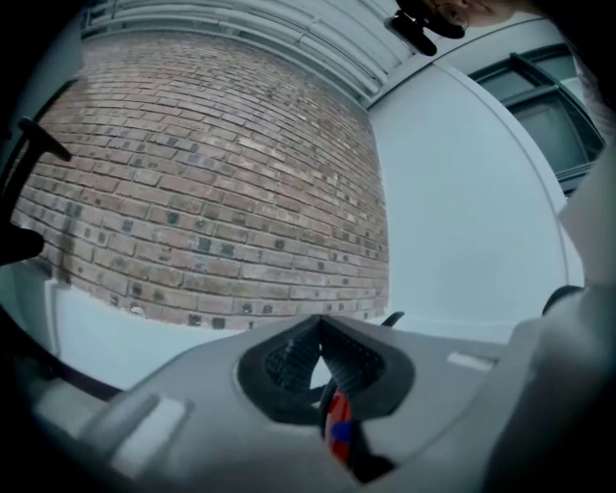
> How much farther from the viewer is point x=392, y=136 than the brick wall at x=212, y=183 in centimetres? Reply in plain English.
Looks like 62.8 cm.
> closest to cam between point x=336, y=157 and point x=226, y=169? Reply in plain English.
Should be point x=226, y=169.
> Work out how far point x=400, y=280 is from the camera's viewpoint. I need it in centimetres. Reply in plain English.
Maybe 82.7 cm.
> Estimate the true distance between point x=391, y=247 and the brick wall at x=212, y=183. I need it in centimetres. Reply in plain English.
It comes to 105.0 cm.
